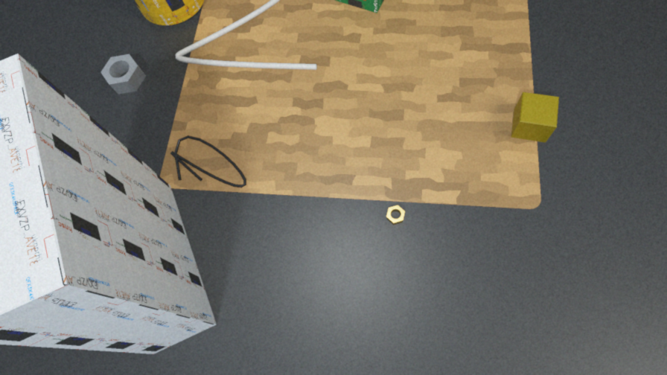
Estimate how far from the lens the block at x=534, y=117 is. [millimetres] 445 millimetres
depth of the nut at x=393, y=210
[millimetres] 455 millimetres
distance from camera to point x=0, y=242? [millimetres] 240 millimetres
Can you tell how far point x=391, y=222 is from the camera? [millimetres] 450 millimetres
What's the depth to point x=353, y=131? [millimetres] 497 millimetres
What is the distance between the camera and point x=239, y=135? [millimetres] 509 millimetres
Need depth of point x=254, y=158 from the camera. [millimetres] 497 millimetres
